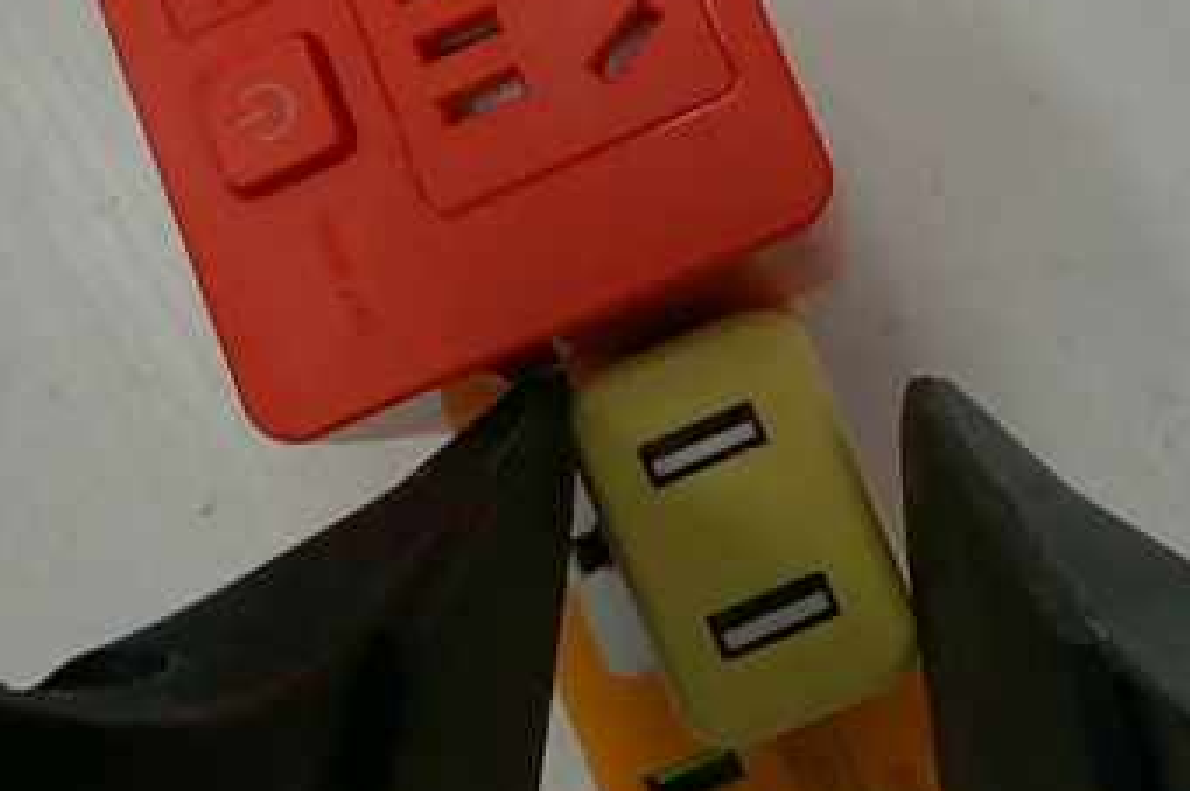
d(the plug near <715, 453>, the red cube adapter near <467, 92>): 0.043 m
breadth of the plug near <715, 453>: 0.025 m
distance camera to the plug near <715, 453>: 0.137 m
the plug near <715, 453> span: 0.039 m
